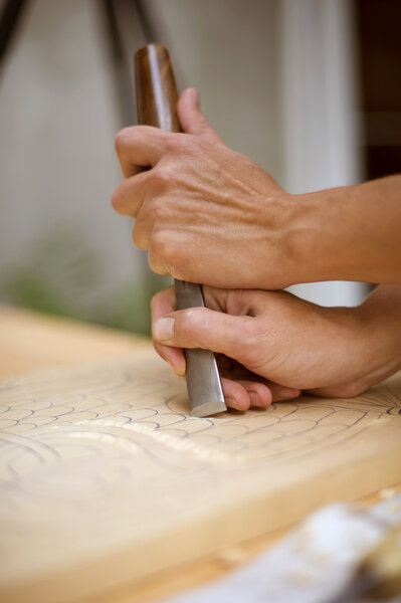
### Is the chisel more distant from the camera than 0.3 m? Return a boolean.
True

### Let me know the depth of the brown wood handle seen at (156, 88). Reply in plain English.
Measured from the camera, the brown wood handle seen at (156, 88) is 0.561 m away.

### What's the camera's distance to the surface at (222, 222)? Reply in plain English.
The distance from the camera to the surface at (222, 222) is 0.504 m.

